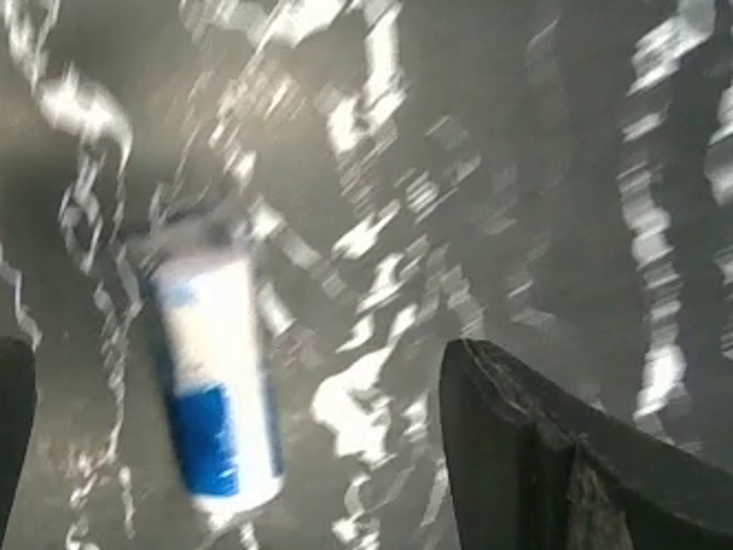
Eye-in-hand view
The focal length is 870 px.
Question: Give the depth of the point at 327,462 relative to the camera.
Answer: 31.6 cm

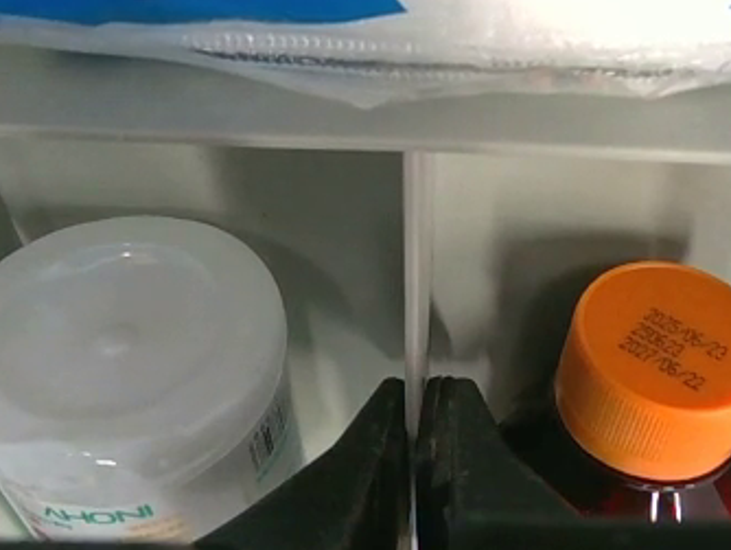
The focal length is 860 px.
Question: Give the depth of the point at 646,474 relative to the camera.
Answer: 11.8 cm

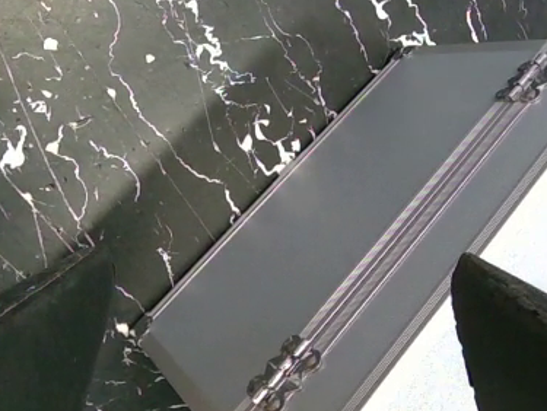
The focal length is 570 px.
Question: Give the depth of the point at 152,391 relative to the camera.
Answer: 33.5 cm

